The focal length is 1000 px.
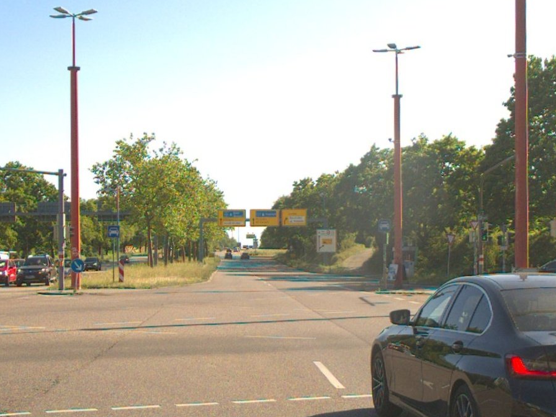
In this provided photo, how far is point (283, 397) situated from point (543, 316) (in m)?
4.95

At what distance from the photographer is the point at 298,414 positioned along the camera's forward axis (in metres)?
10.2

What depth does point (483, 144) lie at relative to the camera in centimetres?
7569

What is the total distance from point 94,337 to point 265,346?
12.0 feet

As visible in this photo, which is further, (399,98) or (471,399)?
(399,98)

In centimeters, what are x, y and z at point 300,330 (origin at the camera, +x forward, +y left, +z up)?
(2172, -50, -252)

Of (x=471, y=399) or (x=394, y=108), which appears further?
(x=394, y=108)

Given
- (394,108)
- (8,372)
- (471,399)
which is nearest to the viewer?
(471,399)

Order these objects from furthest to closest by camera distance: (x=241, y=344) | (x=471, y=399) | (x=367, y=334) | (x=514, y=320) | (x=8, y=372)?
(x=367, y=334) > (x=241, y=344) > (x=8, y=372) > (x=471, y=399) > (x=514, y=320)

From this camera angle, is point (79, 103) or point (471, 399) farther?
point (79, 103)

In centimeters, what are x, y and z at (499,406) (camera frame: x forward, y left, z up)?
(699, -154, -131)

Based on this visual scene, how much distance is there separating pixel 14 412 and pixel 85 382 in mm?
2401

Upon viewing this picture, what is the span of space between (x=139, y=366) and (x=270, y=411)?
4302mm

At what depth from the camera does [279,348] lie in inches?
684

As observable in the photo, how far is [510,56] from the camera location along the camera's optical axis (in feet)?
107

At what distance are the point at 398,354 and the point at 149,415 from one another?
258cm

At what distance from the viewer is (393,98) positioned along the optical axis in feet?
183

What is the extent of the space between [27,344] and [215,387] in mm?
6689

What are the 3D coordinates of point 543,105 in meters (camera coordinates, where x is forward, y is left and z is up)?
(66.49, -17.22, 6.35)

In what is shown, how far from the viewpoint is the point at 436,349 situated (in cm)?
857

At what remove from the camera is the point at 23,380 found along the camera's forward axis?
12584 mm

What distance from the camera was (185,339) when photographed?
18883 mm

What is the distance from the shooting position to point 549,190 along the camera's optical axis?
64564mm
